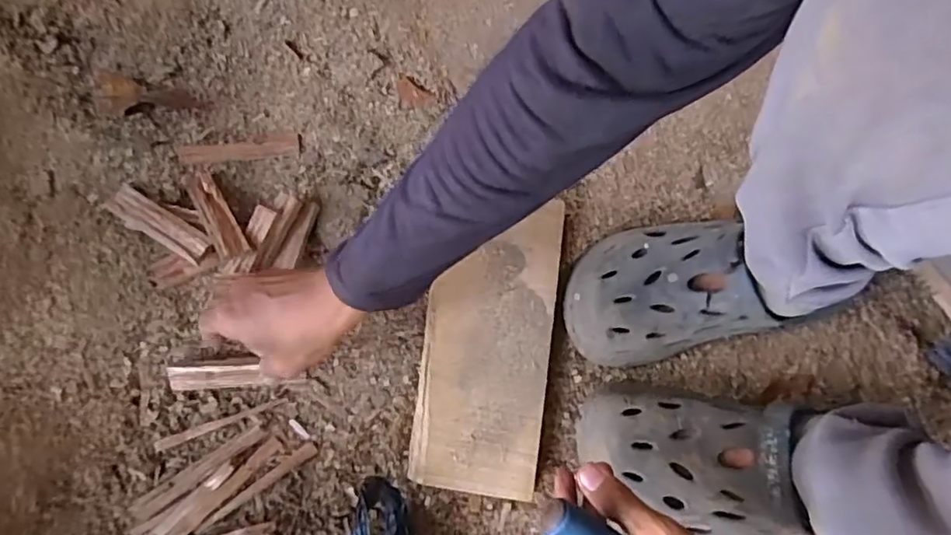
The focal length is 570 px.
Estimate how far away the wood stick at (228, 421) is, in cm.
50.1
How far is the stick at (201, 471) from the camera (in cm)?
48.4
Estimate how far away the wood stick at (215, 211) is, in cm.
53.2
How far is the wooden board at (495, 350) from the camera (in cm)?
51.1
